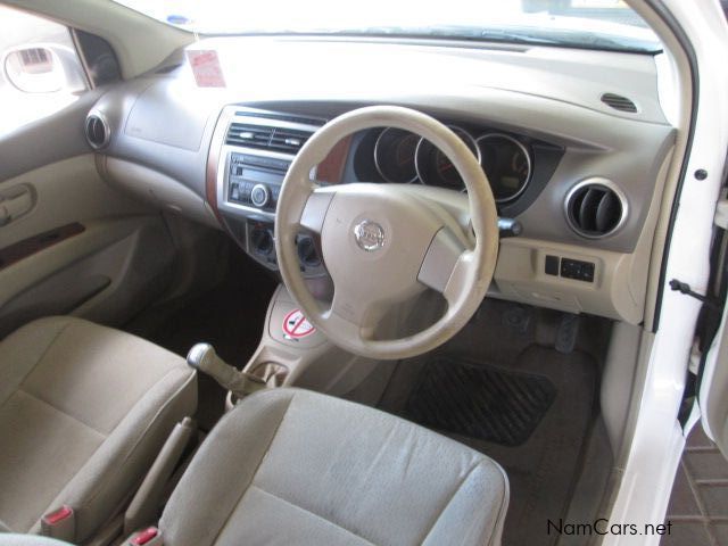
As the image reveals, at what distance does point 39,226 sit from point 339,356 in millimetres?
898

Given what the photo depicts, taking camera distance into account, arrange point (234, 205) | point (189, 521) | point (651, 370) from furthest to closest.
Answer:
point (234, 205) → point (651, 370) → point (189, 521)

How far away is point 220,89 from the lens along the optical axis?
1554 millimetres

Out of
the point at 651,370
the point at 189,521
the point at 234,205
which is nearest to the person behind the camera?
the point at 189,521

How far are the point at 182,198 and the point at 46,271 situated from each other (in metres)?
0.42

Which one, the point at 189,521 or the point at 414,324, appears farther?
the point at 414,324

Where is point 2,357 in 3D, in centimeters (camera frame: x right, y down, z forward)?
(-81, 19, 140)

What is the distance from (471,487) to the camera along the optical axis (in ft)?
3.33

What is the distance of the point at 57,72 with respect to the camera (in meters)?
1.86

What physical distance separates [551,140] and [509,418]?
86cm

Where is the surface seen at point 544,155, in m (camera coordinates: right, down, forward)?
(0.34, -0.22, 1.18)

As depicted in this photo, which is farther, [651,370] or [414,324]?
[414,324]

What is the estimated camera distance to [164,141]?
164 centimetres

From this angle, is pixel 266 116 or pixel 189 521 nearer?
pixel 189 521

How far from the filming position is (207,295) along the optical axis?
7.52 ft

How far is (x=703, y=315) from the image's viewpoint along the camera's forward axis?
1115mm

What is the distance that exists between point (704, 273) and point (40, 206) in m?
1.60

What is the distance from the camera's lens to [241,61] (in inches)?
64.6

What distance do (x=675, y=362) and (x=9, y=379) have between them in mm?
1385

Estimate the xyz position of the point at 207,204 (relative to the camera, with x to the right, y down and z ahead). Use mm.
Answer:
(-403, -177, 1602)

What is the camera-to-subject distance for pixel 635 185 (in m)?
1.07

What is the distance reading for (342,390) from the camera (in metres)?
1.65

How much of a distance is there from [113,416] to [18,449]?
0.65ft
